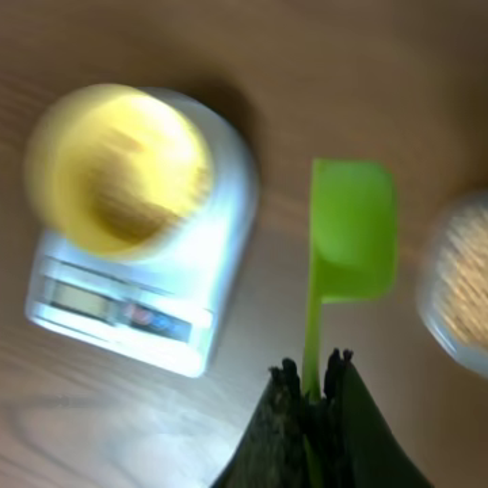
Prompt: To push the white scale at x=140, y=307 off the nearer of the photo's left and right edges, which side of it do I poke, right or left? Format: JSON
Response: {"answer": "right"}

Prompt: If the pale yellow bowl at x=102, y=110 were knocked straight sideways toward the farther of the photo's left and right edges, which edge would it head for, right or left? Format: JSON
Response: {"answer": "right"}

